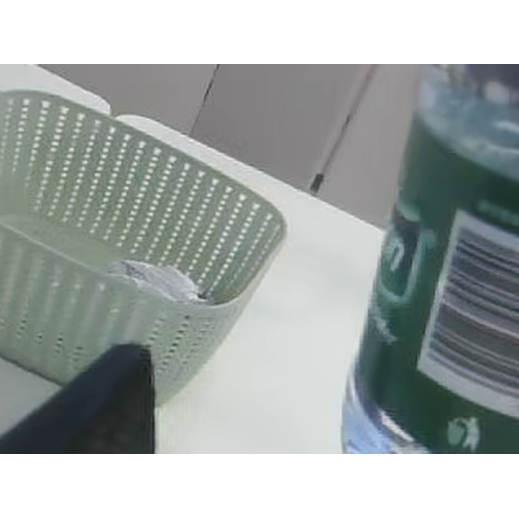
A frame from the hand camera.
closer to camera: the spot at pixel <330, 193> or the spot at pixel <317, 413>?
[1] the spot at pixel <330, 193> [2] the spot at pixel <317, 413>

[2]

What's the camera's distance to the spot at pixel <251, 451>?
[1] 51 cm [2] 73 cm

[1]

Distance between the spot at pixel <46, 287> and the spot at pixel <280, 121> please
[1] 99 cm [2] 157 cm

[2]

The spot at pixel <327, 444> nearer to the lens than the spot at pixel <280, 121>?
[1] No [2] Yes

[2]

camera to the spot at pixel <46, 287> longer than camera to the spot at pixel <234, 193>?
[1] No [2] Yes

[1]

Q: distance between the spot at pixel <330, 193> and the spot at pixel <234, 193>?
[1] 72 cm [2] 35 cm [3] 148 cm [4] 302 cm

[3]

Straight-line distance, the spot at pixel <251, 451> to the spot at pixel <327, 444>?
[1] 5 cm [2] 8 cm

[1]

